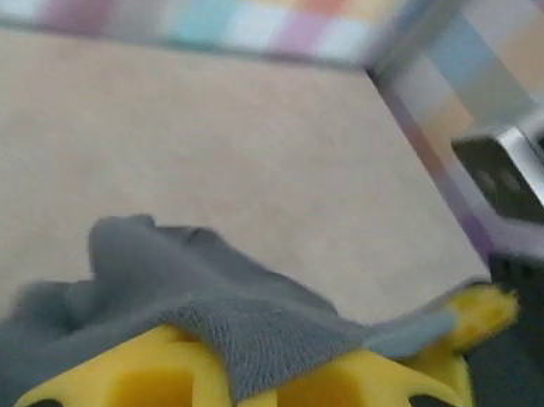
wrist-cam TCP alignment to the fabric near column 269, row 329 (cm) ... 0.5 to the right, 1.1 up
